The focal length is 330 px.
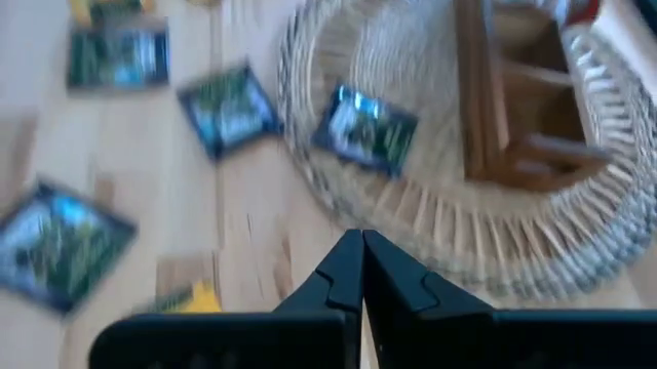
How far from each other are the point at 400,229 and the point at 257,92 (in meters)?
0.159

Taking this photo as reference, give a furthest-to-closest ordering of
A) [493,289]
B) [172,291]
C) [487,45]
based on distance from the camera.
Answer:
[487,45]
[493,289]
[172,291]

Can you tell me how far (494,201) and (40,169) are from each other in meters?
0.334

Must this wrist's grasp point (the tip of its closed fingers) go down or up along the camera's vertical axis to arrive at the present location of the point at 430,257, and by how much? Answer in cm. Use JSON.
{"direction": "down", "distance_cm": 3.4}

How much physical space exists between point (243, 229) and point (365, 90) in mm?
157

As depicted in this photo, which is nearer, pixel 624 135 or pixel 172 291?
pixel 172 291

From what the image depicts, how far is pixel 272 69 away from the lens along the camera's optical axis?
292mm

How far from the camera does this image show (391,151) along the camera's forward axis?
0.879ft

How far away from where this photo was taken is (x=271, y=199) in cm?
24.4

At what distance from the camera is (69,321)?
19.4 cm

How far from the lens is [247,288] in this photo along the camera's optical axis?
0.711 ft

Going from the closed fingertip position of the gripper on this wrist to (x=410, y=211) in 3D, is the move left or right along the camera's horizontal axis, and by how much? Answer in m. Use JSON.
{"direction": "right", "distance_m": 0.046}

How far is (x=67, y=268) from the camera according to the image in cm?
20.3

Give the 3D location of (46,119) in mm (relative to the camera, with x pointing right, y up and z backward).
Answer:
(-213, 49, -243)

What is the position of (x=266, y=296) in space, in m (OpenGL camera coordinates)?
(-0.045, -0.073, -0.216)

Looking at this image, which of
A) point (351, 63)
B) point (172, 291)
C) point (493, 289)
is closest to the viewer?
point (172, 291)

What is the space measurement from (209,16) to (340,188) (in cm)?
20.5

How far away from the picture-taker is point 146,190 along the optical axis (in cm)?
23.3

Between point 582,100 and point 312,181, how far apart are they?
22.3cm

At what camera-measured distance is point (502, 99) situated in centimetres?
24.8

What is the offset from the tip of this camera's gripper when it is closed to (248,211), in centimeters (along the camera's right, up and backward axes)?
(-7.2, 0.0, -12.8)

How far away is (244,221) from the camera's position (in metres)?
0.234

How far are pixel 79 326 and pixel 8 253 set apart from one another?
0.209 feet

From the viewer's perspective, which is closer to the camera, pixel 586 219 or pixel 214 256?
pixel 214 256

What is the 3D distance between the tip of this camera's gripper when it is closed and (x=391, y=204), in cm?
14.7

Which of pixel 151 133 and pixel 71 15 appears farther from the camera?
pixel 71 15

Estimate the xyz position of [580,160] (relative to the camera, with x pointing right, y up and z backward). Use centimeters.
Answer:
(17.4, 1.8, -23.4)
